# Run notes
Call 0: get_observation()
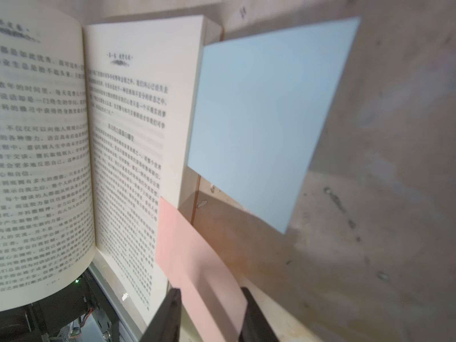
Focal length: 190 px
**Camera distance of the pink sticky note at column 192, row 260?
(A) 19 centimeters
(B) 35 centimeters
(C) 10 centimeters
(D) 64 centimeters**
C

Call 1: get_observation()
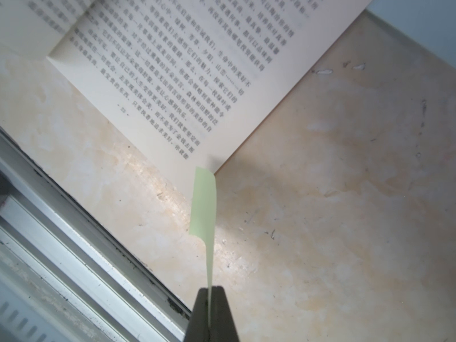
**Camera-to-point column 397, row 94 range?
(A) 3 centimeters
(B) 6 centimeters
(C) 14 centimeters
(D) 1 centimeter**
C

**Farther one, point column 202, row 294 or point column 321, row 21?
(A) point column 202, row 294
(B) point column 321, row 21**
B

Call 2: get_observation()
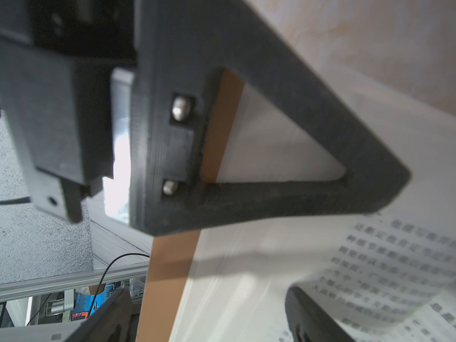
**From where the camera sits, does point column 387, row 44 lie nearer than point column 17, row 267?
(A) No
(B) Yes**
B

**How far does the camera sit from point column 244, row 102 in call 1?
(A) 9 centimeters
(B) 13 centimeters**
B

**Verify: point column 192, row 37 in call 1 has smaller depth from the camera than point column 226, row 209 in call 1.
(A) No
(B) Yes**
B

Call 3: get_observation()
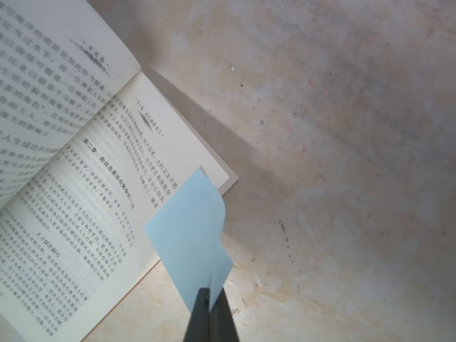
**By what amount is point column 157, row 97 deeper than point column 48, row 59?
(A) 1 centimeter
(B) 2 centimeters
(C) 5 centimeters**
C

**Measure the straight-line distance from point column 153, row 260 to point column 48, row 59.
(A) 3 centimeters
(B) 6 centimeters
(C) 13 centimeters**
C

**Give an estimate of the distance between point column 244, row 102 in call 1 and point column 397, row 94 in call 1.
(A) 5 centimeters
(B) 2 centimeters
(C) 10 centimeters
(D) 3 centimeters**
C

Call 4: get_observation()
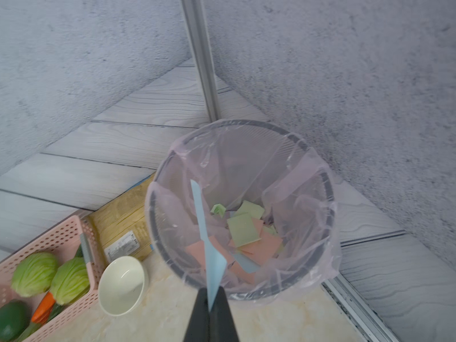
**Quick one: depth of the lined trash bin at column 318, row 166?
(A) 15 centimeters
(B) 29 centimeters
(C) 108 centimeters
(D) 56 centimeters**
B

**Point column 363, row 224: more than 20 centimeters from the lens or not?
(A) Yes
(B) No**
A

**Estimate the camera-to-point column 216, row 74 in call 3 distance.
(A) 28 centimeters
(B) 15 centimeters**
B

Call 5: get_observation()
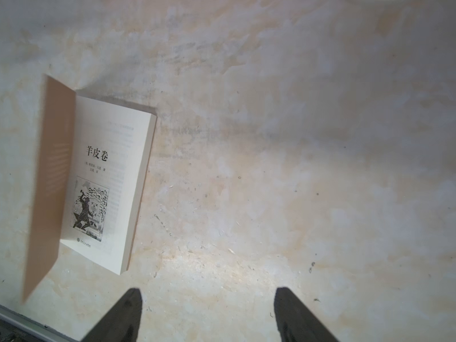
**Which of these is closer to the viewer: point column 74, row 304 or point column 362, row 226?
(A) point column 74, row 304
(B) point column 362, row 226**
B

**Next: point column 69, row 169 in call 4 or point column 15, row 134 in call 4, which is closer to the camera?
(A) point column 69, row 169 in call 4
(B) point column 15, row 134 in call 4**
B

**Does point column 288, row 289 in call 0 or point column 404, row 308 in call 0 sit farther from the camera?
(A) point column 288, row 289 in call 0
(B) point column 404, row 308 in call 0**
A

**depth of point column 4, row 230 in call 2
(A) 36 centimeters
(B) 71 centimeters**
A

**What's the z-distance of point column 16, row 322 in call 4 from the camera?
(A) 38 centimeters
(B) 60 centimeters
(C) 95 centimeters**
A

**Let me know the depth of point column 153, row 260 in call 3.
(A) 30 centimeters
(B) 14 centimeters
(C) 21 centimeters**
B

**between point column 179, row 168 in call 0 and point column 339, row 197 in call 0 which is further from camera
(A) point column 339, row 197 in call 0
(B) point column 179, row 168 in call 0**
B

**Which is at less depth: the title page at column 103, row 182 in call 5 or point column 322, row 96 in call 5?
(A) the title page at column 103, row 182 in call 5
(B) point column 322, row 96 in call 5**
B

